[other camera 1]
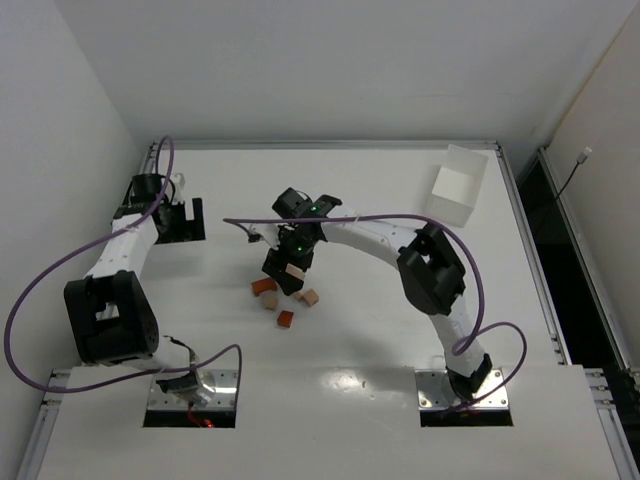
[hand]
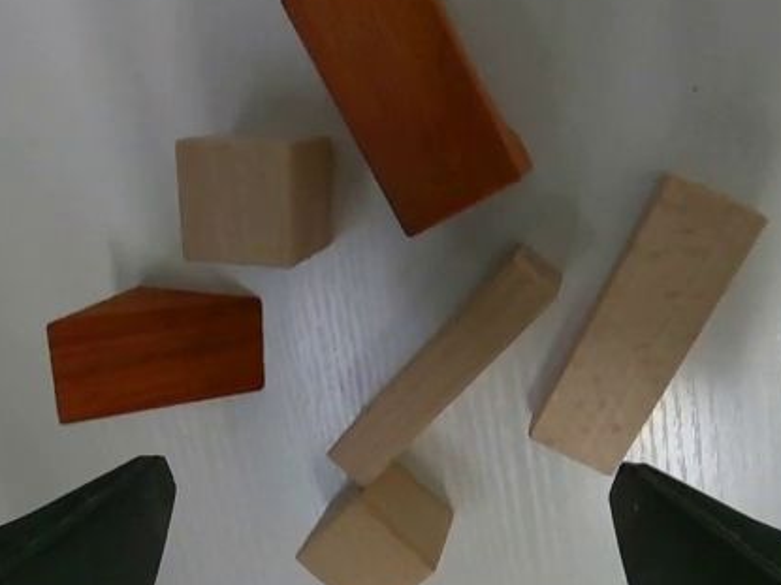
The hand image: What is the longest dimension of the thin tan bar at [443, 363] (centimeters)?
~7.8 cm
